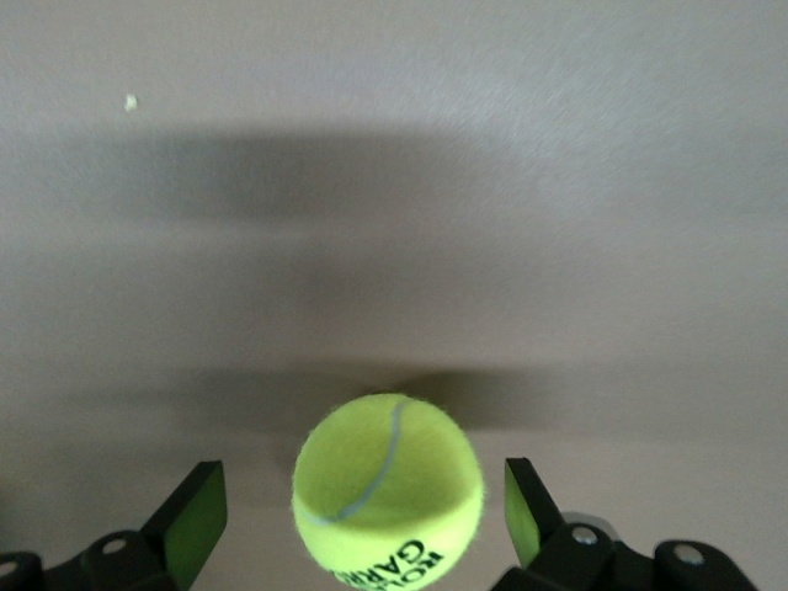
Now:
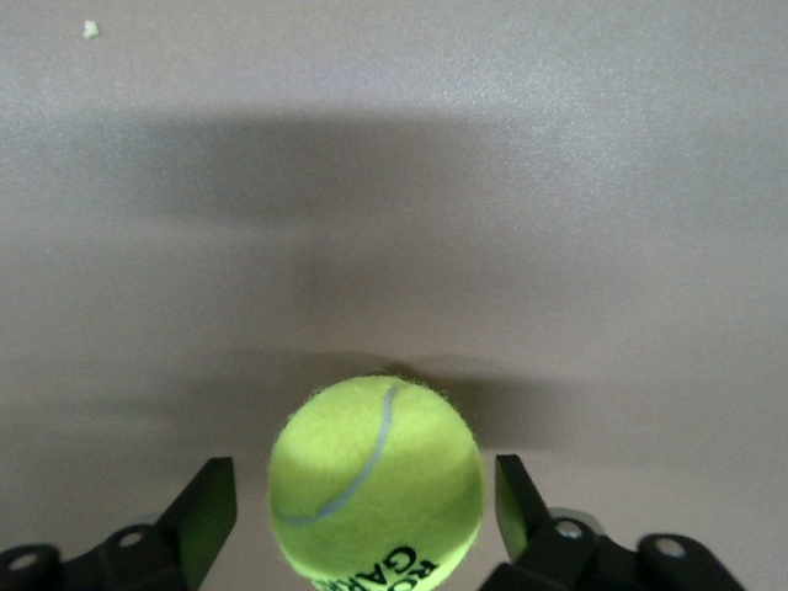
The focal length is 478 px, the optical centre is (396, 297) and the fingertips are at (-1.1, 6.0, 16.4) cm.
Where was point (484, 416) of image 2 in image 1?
[480, 403]
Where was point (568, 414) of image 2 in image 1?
[562, 398]
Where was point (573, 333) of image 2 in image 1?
[567, 324]
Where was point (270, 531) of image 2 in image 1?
[297, 531]
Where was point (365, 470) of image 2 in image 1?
[379, 477]
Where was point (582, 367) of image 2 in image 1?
[576, 355]
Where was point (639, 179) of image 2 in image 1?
[634, 181]
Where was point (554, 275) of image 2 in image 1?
[550, 272]
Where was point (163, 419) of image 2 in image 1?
[175, 420]
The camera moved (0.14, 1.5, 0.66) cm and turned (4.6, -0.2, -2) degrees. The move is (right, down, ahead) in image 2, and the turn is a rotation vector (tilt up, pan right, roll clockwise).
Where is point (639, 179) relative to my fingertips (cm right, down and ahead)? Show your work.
Match in image 1: (634, 181)
Lens distortion: small
Corrected for the turn = (634, 181) rotated by (-4.6, 0.2, 2) degrees = (636, 229)
Parallax in y = 229 - 179 = 50 px
Pixels from centre = 229 - 297 = -68 px
Depth = (focal length * move down - pixels from centre * move ahead) / parallax = (478 * 1.5 - (-68) * 0.66) / 50 = (717 - (-44.88)) / 50 = 761.88 / 50 = 15.2 cm
Right of the camera = (x - centre x) * depth / focal length = (639 - 396) * 15.2 / 478 = 7.7 cm
Down from the camera = (y - centre y) * depth / focal length = (179 - 297) * 15.2 / 478 = -3.8 cm
Offset = (right, down, depth) - fingertips = (7.7, -3.8, 15.2) - (-1.1, 6.0, 16.4) = (8.8, -9.8, -1.2) cm
Would closing now pinch that exact spot? no
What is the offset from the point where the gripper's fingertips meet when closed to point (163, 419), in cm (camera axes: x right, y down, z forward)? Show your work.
Match in image 1: (175, 420)
Lens distortion: small
Corrected for the turn = (175, 420) rotated by (-4.6, 0.2, 2) degrees = (167, 454)
Parallax in y = 454 - 419 = 35 px
Pixels from centre = 454 - 297 = 157 px
Depth = (focal length * move down - pixels from centre * move ahead) / parallax = (478 * 1.5 - 157 * 0.66) / 35 = (717 - 103.62) / 35 = 613.38 / 35 = 17.5 cm
Right of the camera = (x - centre x) * depth / focal length = (163 - 396) * 17.5 / 478 = -8.5 cm
Down from the camera = (y - centre y) * depth / focal length = (419 - 297) * 17.5 / 478 = 4.5 cm
Offset = (right, down, depth) - fingertips = (-8.5, 4.5, 17.5) - (-1.1, 6.0, 16.4) = (-7.4, -1.5, 1.1) cm
Would closing now pinch that exact spot? no
